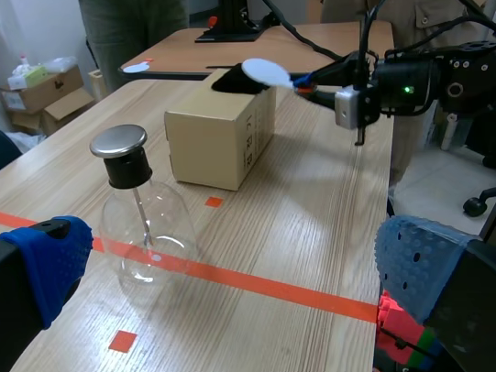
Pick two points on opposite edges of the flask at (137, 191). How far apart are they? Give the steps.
Physical span: about 16.0 cm
Edges: (122, 124), (158, 284)
Span in the image = sqrt((158 - 122)^2 + (284 - 124)^2) = 164 px
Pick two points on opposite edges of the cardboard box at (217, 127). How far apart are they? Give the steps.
Physical span: about 12.4 cm
Edges: (208, 185), (224, 93)
Span in the image = sqrt((224 - 208)^2 + (185 - 93)^2) = 93 px
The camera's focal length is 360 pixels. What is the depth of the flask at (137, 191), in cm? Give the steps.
Distance from the camera = focal length * physical span / span in the image = 360 * 16.0 / 164 = 35.1 cm
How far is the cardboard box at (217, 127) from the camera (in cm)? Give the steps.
Distance from the camera = focal length * physical span / span in the image = 360 * 12.4 / 93 = 48.0 cm
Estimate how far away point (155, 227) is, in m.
0.347
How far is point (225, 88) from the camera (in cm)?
49.6
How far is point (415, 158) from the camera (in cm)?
178.4
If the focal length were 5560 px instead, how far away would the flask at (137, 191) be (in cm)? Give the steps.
Distance from the camera = focal length * physical span / span in the image = 5560 * 16.0 / 164 = 542.4 cm
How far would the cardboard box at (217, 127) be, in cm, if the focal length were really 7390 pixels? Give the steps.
Distance from the camera = focal length * physical span / span in the image = 7390 * 12.4 / 93 = 985.3 cm
